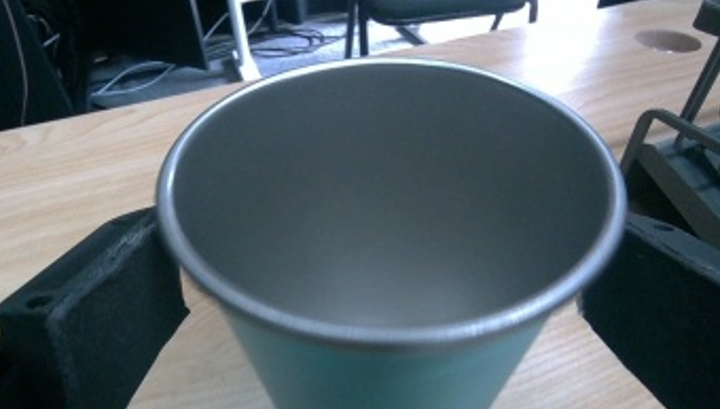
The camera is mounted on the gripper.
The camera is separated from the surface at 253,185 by 11.6 centimeters.
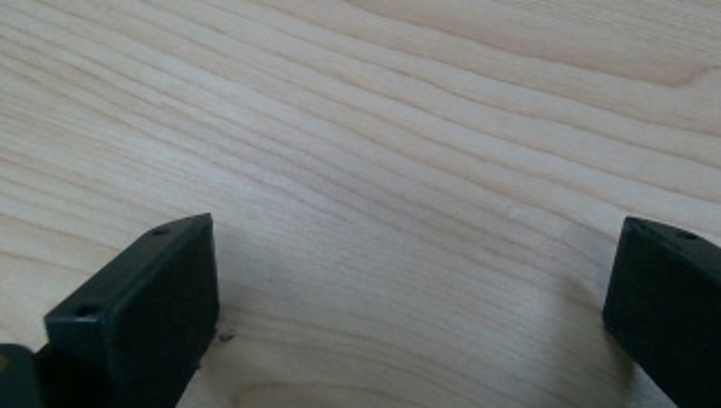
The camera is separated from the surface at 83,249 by 11.0 centimeters.
